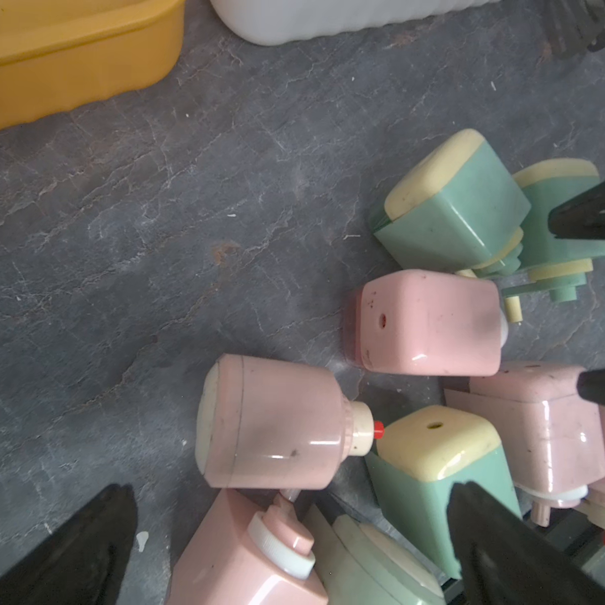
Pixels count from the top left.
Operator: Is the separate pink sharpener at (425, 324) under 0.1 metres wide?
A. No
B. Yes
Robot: B
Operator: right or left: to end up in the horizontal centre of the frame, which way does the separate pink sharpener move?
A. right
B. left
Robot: B
